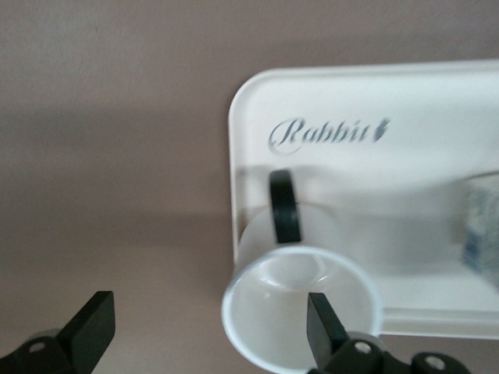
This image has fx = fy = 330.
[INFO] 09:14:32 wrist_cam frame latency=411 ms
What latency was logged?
411 ms
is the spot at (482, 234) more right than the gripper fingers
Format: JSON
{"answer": true}
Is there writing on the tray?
Yes, there is.
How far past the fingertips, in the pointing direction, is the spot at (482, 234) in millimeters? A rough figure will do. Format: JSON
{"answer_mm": 63}
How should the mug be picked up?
Gently, by its handle or rim.
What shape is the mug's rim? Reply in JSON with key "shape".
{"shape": "round"}
